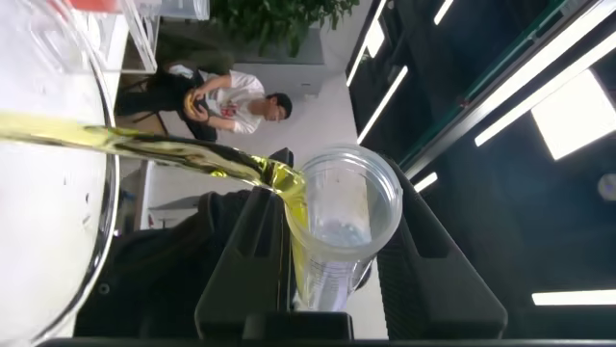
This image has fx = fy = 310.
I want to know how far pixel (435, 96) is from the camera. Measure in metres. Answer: 4.303 metres
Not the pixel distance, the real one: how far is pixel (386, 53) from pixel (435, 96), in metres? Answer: 1.392 metres
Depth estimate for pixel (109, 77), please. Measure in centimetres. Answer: 34.1 centimetres
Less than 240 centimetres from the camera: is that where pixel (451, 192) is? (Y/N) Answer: N
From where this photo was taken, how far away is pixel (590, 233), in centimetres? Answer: 283.5 centimetres
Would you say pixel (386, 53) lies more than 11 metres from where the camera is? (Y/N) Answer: N
